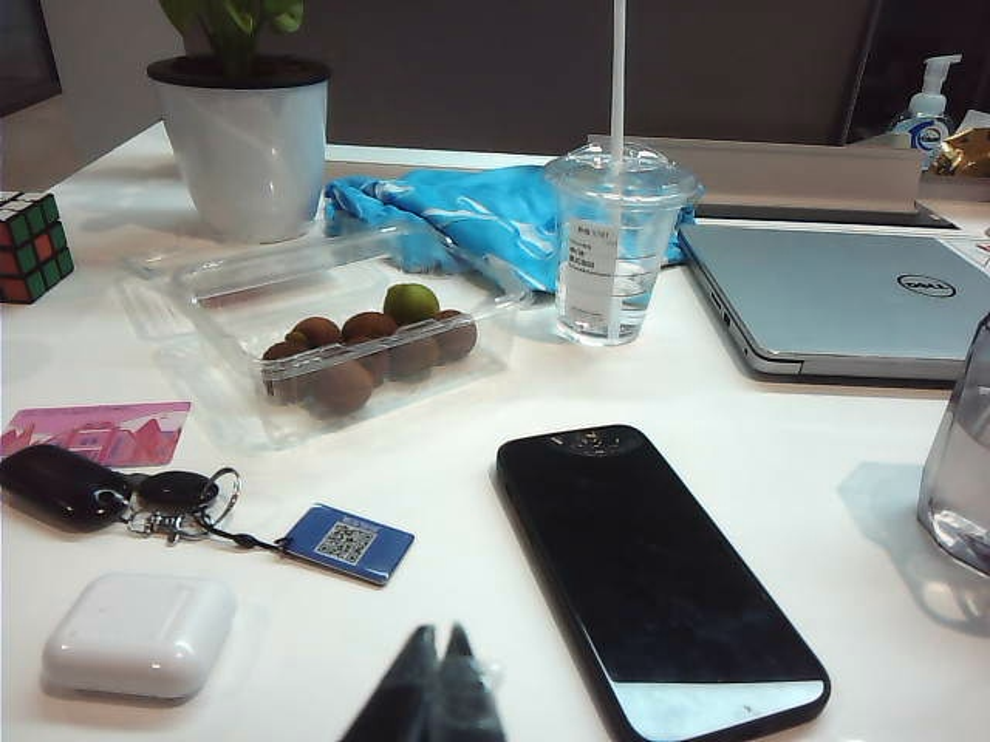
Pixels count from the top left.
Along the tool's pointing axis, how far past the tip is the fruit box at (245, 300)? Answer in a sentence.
The fingertips would come level with the fruit box at (245, 300) after a forward move of 38.0 cm.
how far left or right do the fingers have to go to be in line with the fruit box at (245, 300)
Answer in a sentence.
Lining my fingers up with the fruit box at (245, 300) takes a sideways move of 17.5 cm left.
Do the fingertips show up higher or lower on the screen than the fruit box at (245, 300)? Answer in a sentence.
In the picture, the fingertips appear lower than the fruit box at (245, 300).
